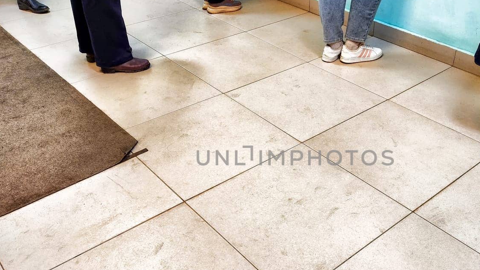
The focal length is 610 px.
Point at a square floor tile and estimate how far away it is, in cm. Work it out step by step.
Position in the image: (298, 217)
Edge pixels: (189, 203), (407, 213)
Apparent span = √((407 - 189)² + (213 - 203)²) = 218 px
Real span ≈ 90.8 cm
Depth = focal length · real span / apparent span = 610 · 90.8 / 218 = 254.1 cm
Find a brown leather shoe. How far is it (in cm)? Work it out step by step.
Position in the image: (129, 66)
Edge pixels: (101, 71), (150, 63)
Apparent span = √((150 - 101)² + (71 - 63)²) = 50 px
Real span ≈ 28.1 cm
Depth = focal length · real span / apparent span = 610 · 28.1 / 50 = 342.8 cm
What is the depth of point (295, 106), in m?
3.19
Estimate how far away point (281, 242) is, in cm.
242.2
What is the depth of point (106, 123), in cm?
303.2
